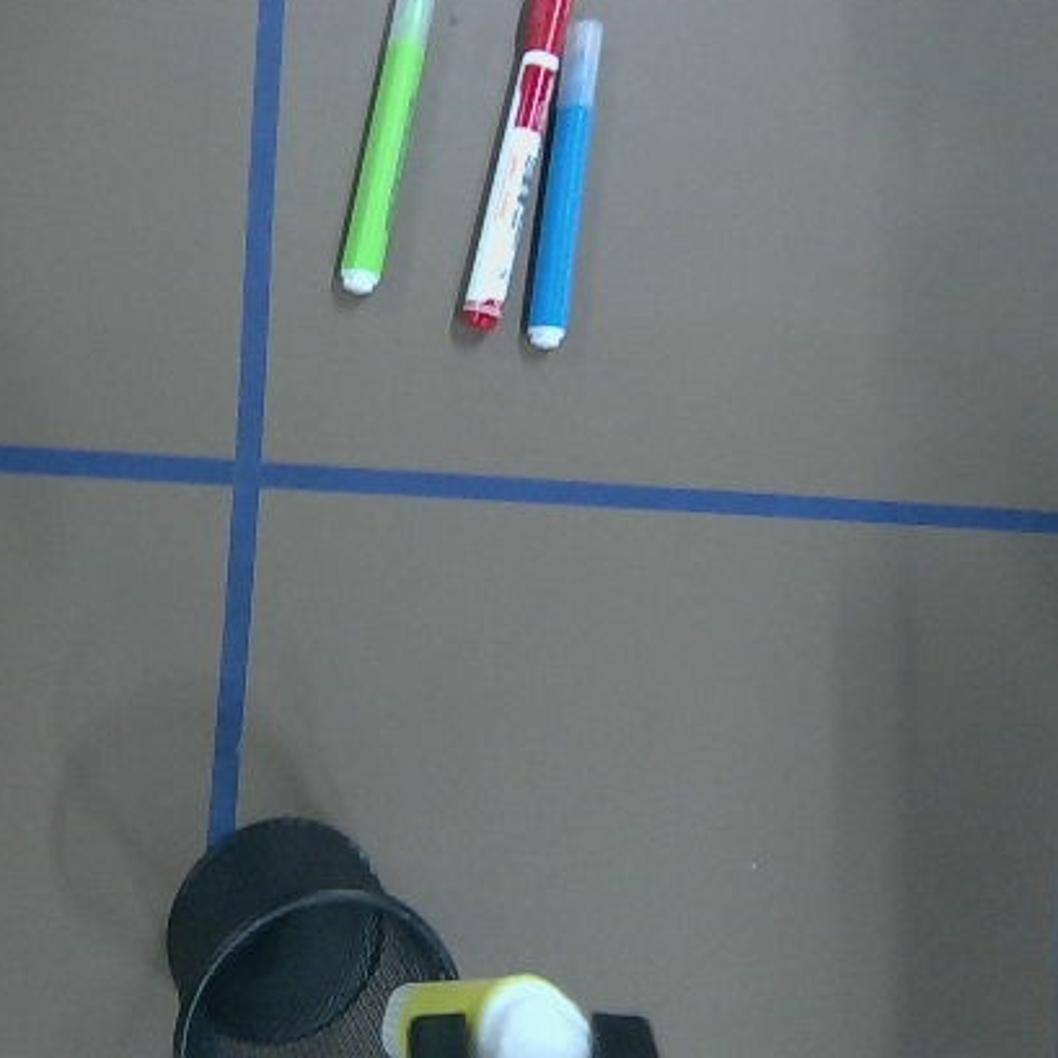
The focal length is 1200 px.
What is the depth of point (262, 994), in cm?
44.6
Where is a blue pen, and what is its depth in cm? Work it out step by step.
Position in the image: (572, 138)
Edge pixels: (545, 350), (584, 22)
Apparent size = √((584 − 545)² + (350 − 22)²) = 330 px
Actual size ≈ 13.8 cm
Distance from the camera = focal length × actual size ÷ apparent size = 1200 × 13.8 ÷ 330 = 50.2 cm
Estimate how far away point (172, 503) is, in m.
0.45
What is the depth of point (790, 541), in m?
0.52
